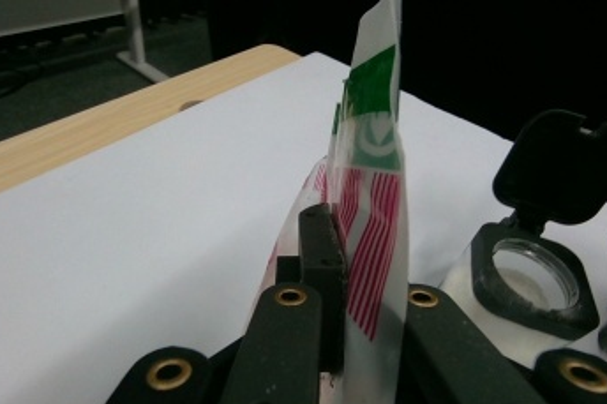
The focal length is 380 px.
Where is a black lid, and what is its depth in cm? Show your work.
Location: (569, 163)
Opposite edges: (537, 220), (588, 129)
Apparent size = √((588 − 537)² + (220 − 129)²) = 104 px
True size ≈ 6.8 cm
Distance = focal length × true size / apparent size = 380 × 6.8 / 104 = 24.8 cm
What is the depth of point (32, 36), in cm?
183.4
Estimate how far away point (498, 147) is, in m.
0.509
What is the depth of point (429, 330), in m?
0.064
